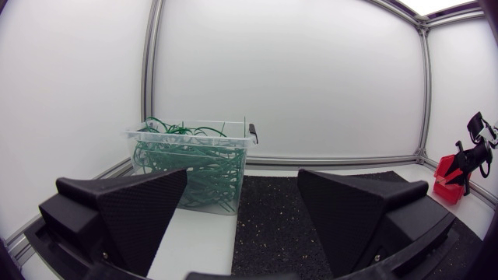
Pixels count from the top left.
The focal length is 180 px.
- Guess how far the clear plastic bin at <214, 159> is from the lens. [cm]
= 30.8
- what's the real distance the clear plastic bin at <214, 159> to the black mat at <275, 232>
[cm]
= 17.8
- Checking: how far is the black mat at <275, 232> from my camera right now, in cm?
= 27.5
